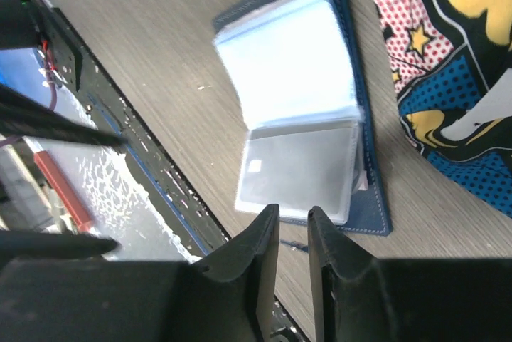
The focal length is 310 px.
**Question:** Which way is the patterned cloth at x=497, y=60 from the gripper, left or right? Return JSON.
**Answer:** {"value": "right"}

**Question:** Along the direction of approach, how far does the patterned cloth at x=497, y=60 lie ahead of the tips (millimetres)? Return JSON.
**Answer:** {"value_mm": 17}

